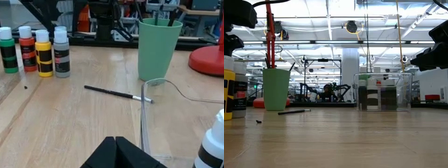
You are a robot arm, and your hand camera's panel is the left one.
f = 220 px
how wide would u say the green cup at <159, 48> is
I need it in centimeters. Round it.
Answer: Probably around 7 cm.
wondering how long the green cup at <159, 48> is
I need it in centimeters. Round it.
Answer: Maybe 12 cm.
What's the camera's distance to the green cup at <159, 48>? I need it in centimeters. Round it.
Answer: Its depth is about 43 cm.
